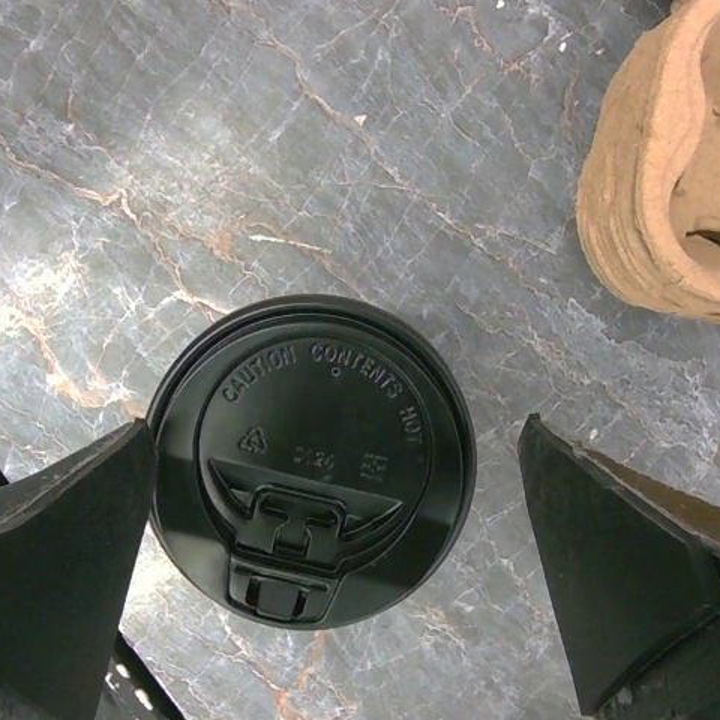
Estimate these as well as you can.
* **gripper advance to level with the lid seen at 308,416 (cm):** 1.1
